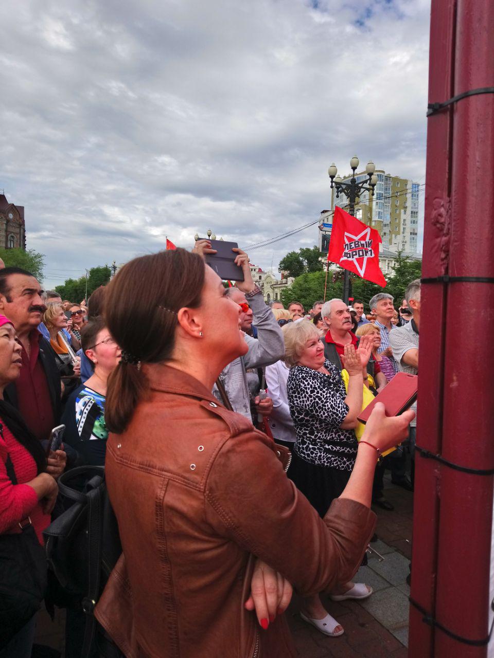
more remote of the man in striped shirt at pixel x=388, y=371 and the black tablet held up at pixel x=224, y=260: man in striped shirt
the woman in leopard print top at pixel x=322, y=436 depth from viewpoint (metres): 2.8
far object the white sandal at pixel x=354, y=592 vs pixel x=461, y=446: white sandal at pixel x=354, y=592
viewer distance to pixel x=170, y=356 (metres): 1.5
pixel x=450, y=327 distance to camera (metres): 1.4
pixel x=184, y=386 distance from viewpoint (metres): 1.4
